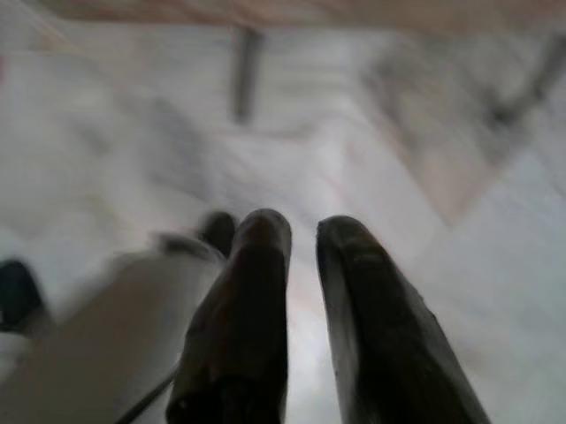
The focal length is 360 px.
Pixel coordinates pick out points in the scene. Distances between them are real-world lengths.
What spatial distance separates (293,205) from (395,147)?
221mm

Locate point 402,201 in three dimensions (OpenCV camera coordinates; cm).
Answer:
(23.2, -0.7, 65.4)

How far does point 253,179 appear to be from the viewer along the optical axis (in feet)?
2.040

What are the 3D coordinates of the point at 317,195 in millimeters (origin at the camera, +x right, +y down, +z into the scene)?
(69, -18, 634)

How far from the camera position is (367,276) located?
6.5cm

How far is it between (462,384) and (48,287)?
0.698 m

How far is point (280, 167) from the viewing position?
0.625 meters

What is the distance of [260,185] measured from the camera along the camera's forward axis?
0.624 m

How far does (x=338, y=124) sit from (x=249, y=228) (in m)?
0.580

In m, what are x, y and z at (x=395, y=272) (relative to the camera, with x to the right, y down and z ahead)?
(0.023, 0.013, 0.068)

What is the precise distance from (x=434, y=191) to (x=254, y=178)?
0.344m

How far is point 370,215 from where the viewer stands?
25.44 inches

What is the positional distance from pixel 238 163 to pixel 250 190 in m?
0.051

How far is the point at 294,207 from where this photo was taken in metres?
0.631

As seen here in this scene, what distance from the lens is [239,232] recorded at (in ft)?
0.282

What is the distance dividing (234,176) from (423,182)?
35.3 centimetres

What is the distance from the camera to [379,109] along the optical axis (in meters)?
0.645

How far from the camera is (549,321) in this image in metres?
0.809
